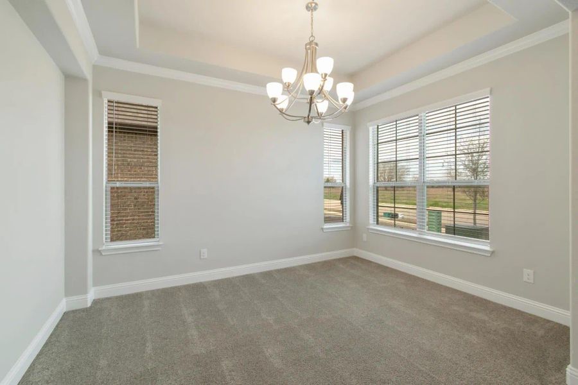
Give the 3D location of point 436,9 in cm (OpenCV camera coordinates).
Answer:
(145, -180, 277)

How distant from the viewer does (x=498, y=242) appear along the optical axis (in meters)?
3.07

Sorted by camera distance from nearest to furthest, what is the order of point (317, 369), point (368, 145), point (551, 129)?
point (317, 369), point (551, 129), point (368, 145)

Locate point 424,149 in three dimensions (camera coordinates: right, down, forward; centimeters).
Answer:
(187, -60, 389)

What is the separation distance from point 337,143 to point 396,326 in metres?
3.17

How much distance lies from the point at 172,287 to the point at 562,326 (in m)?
4.05

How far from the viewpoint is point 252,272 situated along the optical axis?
13.5 ft

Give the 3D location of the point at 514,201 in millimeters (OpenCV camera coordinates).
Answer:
(2348, 90, 2934)

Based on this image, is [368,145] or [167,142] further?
[368,145]

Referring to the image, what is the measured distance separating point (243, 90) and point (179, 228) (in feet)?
6.88

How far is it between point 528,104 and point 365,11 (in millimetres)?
1874

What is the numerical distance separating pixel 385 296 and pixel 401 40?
302cm

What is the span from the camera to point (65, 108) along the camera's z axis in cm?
283

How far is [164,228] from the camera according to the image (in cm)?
352

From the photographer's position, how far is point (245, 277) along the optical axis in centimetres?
391

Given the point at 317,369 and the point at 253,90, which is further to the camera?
the point at 253,90

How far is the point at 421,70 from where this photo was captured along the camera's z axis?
356 centimetres

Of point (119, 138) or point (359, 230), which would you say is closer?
point (119, 138)

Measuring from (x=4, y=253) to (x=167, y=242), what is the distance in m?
1.86

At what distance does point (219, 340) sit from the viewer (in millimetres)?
2344

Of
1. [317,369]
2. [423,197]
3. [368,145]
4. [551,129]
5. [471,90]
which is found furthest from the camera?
[368,145]

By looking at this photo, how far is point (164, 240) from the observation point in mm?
3523

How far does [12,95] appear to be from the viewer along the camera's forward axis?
70.9 inches
